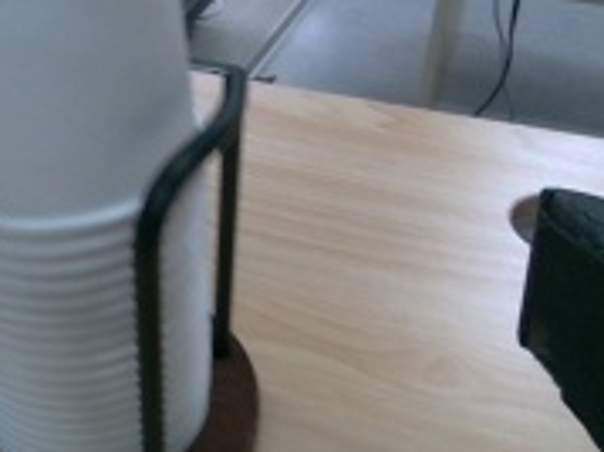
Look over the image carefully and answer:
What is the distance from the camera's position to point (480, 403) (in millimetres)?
272

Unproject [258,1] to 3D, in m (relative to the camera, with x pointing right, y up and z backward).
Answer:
(-0.136, 0.683, -2.207)

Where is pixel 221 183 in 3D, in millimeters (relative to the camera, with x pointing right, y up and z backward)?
(-24, 13, -216)

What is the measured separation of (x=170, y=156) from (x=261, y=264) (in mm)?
168

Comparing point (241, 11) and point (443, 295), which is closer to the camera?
point (443, 295)

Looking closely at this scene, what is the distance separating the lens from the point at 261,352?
11.03 inches

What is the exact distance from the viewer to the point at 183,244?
18.4 cm

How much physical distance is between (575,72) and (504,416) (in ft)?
5.940

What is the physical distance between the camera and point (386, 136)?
40.6 centimetres

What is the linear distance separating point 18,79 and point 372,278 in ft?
0.673

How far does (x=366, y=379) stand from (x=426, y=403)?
2.2cm

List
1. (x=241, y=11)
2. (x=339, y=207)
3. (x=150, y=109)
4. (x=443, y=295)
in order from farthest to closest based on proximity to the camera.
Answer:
(x=241, y=11)
(x=339, y=207)
(x=443, y=295)
(x=150, y=109)

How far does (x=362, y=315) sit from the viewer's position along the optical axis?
300 millimetres

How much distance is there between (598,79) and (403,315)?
5.808 ft

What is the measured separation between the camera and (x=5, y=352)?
0.181 m

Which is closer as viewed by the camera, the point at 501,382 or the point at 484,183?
the point at 501,382

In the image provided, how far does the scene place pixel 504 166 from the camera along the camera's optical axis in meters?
0.390

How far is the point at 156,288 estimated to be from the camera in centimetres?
16.2

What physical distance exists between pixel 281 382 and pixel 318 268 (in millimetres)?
64

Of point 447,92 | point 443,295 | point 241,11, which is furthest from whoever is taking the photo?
point 241,11

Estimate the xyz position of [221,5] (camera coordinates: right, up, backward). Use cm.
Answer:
(-24.7, 67.0, -218.4)

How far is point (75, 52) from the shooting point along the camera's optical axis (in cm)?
13.6

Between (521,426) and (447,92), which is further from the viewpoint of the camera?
(447,92)
